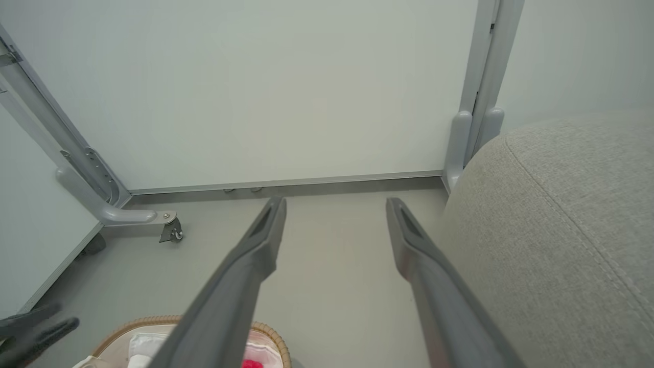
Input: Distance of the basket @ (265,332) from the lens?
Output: 33 cm
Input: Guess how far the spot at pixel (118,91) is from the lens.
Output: 56 cm
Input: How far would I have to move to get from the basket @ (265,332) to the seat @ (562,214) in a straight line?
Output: 35 cm
